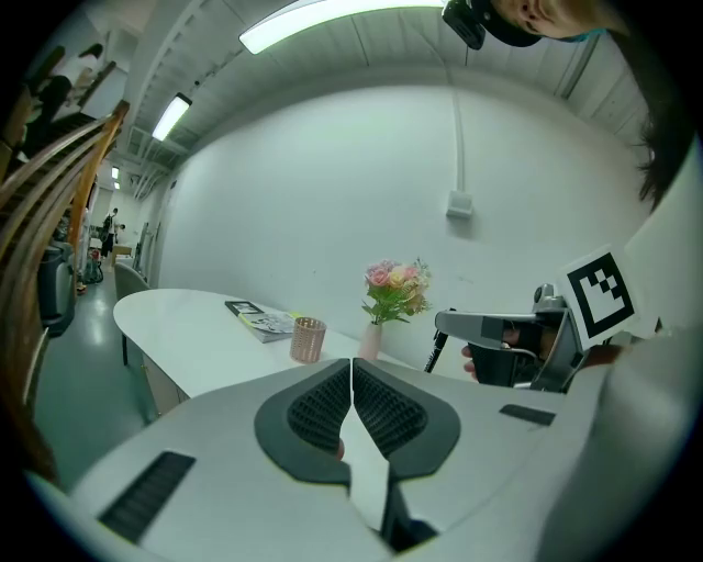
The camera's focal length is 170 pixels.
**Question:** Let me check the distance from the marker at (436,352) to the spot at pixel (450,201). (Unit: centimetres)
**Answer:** 57.7

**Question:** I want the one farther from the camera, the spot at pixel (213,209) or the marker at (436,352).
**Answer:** spot at pixel (213,209)

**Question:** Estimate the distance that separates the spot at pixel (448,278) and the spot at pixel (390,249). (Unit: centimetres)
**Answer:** 24.4

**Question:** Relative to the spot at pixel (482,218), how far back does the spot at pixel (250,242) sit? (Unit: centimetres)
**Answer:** 36.9

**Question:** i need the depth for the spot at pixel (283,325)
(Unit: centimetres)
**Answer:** 56.6

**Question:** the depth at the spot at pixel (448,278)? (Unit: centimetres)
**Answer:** 55.6

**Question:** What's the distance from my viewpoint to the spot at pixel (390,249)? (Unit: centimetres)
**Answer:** 62.9

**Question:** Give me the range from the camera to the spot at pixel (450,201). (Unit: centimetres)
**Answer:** 52.8

